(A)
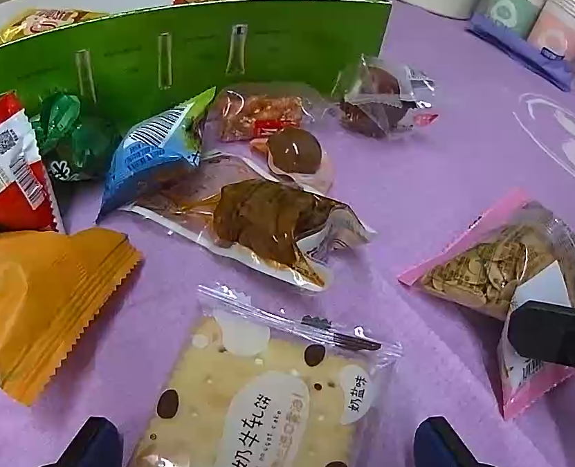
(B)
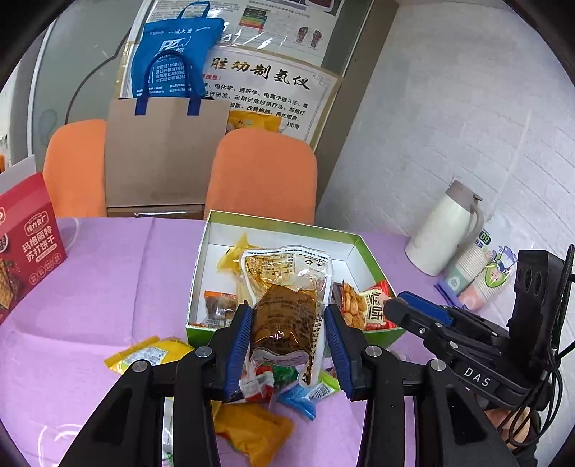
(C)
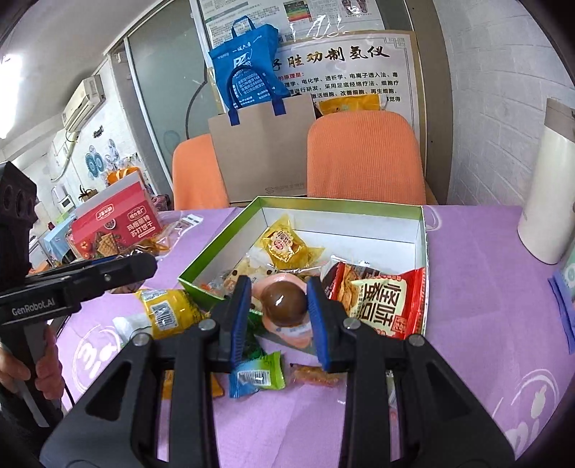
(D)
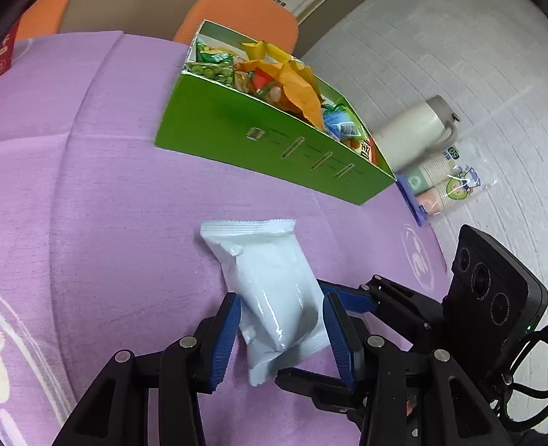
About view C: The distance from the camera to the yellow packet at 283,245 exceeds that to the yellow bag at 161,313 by 8.1 centimeters.
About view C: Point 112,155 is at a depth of 155.3 centimeters.
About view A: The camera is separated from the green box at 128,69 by 17.4 centimeters.
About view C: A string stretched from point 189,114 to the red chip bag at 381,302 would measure 131.6 centimeters.
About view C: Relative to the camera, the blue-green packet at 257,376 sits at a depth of 17.6 centimeters.
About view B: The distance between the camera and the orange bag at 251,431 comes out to 14.8 centimeters.
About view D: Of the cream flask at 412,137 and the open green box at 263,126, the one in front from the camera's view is the open green box.
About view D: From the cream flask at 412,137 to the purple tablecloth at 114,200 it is 61.4 centimeters.
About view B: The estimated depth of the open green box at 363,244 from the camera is 39.2 centimeters.
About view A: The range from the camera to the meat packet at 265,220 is 14.3 centimeters.
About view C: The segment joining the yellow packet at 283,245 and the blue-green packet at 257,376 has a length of 18.0 centimeters.
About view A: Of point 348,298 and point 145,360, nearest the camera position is point 145,360.
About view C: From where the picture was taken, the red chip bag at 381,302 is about 17.7 centimeters away.
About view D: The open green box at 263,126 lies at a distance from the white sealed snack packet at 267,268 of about 10.7 centimeters.
